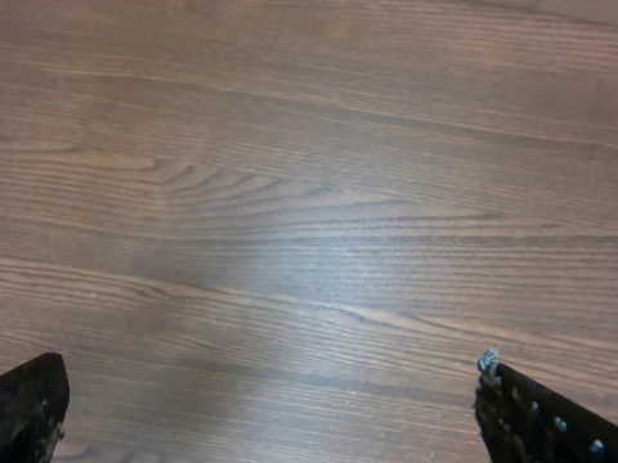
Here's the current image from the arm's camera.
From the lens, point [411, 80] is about 48 cm away.
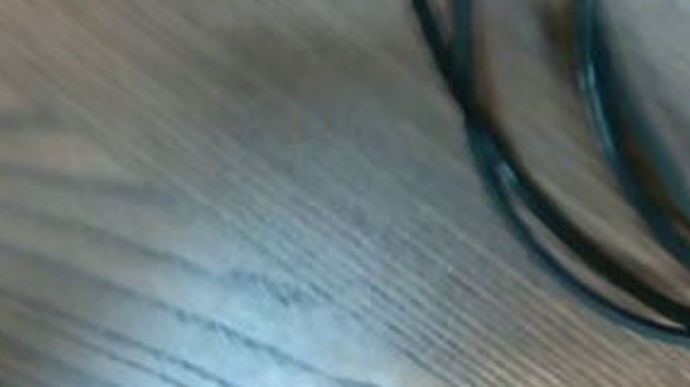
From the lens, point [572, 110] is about 18 cm away.
